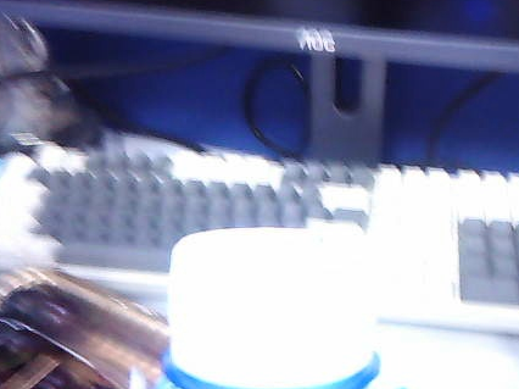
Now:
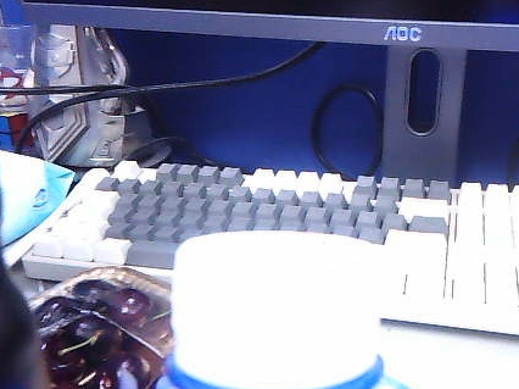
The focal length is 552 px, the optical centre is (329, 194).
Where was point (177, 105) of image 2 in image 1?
[105, 79]
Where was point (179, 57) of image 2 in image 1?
[103, 32]
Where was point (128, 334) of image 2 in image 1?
[58, 345]
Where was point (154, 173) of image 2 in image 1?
[83, 162]
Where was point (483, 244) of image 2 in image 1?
[397, 236]
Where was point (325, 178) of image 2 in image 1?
[254, 167]
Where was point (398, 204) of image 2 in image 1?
[322, 194]
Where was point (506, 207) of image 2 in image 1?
[421, 196]
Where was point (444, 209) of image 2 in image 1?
[364, 198]
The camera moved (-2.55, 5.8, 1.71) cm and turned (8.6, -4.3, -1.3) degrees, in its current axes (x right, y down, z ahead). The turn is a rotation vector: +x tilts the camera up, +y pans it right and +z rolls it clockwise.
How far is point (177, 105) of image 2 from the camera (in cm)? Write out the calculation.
In image 1: (105, 79)
Lens distortion: small
Corrected for the turn = (105, 79) rotated by (-8.6, 4.3, 1.3) degrees = (157, 161)
Parallax in y = 161 - 105 = 56 px
Pixels from centre = 161 - 194 = -33 px
Depth = (focal length * move down - pixels from centre * move ahead) / parallax = (552 * 5.8 - (-33) * 1.71) / 56 = (3201.6 - (-56.43)) / 56 = 3258.03 / 56 = 58.2 cm
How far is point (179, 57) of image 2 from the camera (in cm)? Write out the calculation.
In image 1: (103, 32)
Lens distortion: small
Corrected for the turn = (103, 32) rotated by (-8.6, 4.3, 1.3) degrees = (159, 118)
Parallax in y = 118 - 57 = 61 px
Pixels from centre = 118 - 194 = -76 px
Depth = (focal length * move down - pixels from centre * move ahead) / parallax = (552 * 5.8 - (-76) * 1.71) / 61 = (3201.6 - (-129.96)) / 61 = 3331.56 / 61 = 54.6 cm
